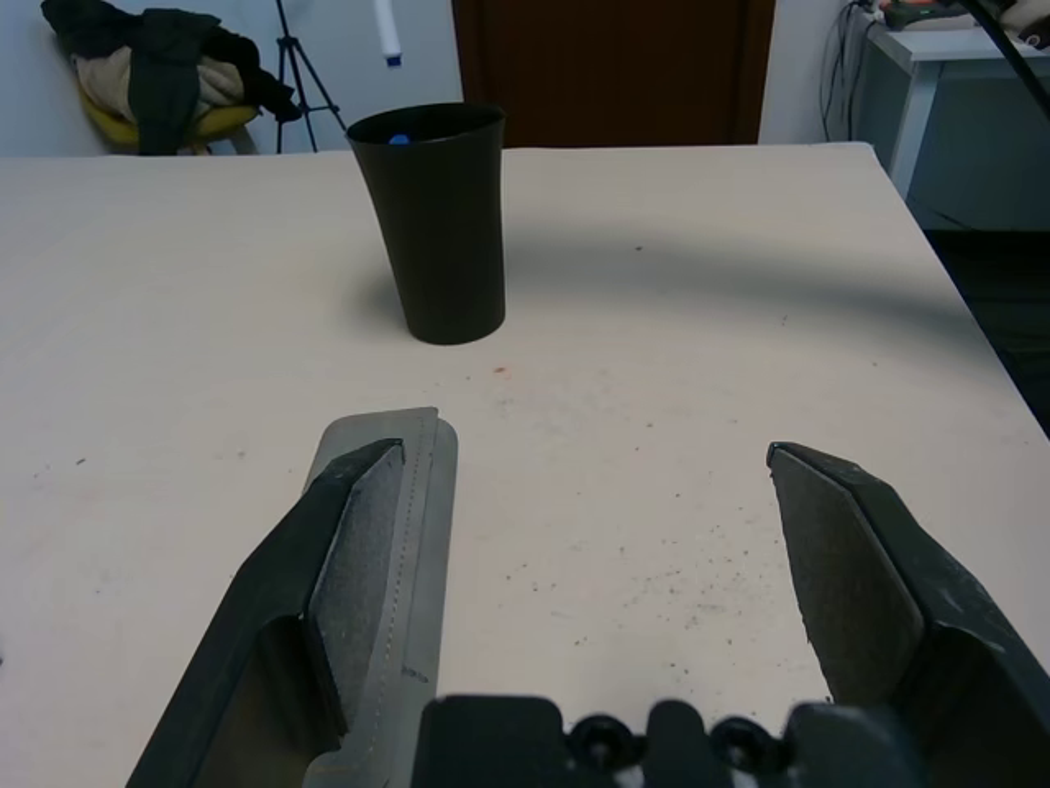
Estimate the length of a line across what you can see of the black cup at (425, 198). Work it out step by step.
Real size ≈ 13.2 cm
Edges: (425, 106), (427, 342)
Apparent size = sqrt((427 - 425)^2 + (342 - 106)^2) = 236 px
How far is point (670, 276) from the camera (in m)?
0.41
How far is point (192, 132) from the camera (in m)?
1.47
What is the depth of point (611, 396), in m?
0.32
